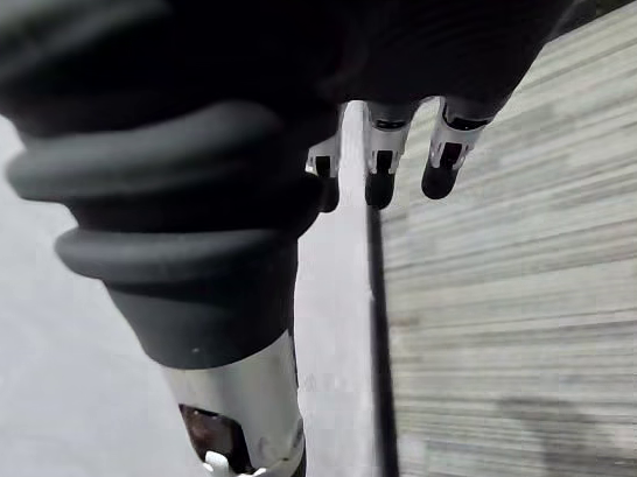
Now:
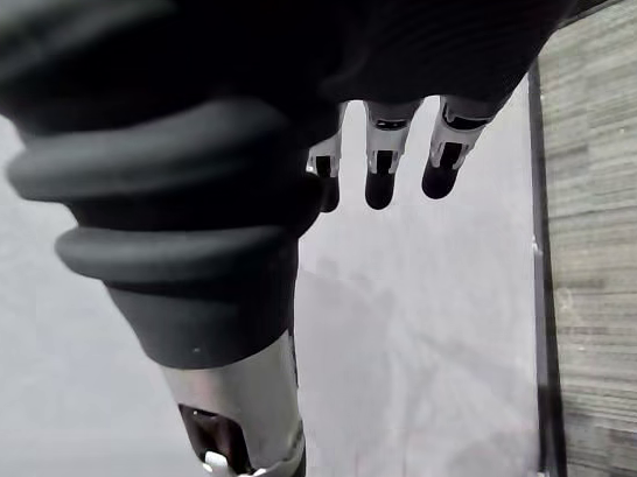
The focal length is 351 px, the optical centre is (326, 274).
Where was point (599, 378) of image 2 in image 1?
[417, 399]
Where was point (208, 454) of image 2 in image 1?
on the gripper
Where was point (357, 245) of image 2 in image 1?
hidden
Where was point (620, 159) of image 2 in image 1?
[425, 223]
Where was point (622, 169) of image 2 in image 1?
[427, 231]
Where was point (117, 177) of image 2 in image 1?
on the gripper
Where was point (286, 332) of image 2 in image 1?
on the gripper
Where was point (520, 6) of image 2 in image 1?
on the gripper
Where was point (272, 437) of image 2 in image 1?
on the gripper
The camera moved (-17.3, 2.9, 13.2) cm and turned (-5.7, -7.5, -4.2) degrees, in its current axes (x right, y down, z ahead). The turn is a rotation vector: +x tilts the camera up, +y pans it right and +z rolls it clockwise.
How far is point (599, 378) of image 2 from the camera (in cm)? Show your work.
Match in image 1: (417, 399)
Lens distortion: small
With the camera's turn undone = (417, 399) rotated by (5.7, 7.5, 4.2) degrees = (456, 373)
Disparity in x = 456 - 599 = -143 px
Pixels from centre = 456 - 326 = 130 px
Depth = (focal length * move right - pixels from centre * move ahead) / disparity = (351 * (-17.3) - 130 * 13.2) / (-143) = (-6072.3 - 1716) / (-143) = -7788.3 / (-143) = 54.5 cm
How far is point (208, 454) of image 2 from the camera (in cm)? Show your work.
Match in image 1: it moves with the camera, so can't triangulate
Depth by eye: about 7.2 cm
